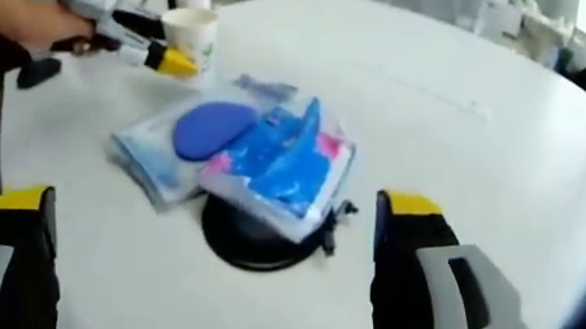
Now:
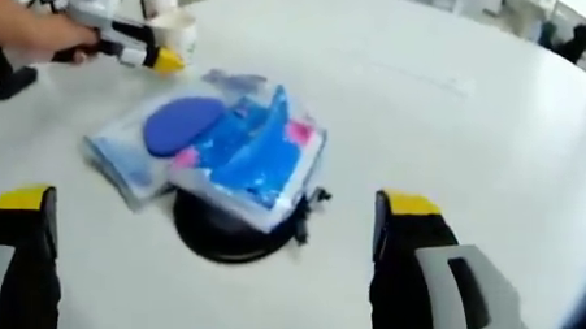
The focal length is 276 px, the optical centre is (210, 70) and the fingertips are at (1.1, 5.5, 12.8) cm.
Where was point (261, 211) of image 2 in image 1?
[293, 220]
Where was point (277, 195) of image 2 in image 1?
[308, 206]
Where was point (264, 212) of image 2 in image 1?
[295, 221]
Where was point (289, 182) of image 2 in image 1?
[319, 194]
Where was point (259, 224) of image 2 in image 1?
[290, 233]
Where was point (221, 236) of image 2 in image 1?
[249, 243]
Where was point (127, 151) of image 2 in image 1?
[155, 152]
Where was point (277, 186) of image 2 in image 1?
[308, 197]
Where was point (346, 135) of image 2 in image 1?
[372, 151]
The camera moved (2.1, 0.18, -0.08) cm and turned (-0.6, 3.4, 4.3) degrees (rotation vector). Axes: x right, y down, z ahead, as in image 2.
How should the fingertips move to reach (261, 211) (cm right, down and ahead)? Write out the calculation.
In image 1: (293, 220)
Lens distortion: too large to triangulate
Estimated depth ~ 17.3 cm
Right of the camera ~ 3.6 cm
Down from the camera ~ 9.8 cm
From the fingertips = (right, down, depth) - fingertips = (3.6, 9.8, 17.3) - (1.1, 5.5, 12.8) = (2.5, 4.3, 4.5) cm
Between the fingers? no
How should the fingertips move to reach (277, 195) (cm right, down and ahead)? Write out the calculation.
In image 1: (308, 206)
Lens distortion: too large to triangulate
Estimated depth ~ 18.7 cm
Right of the camera ~ 5.0 cm
Down from the camera ~ 9.3 cm
From the fingertips = (right, down, depth) - fingertips = (5.0, 9.3, 18.7) - (1.1, 5.5, 12.8) = (3.9, 3.8, 5.9) cm
Between the fingers? no
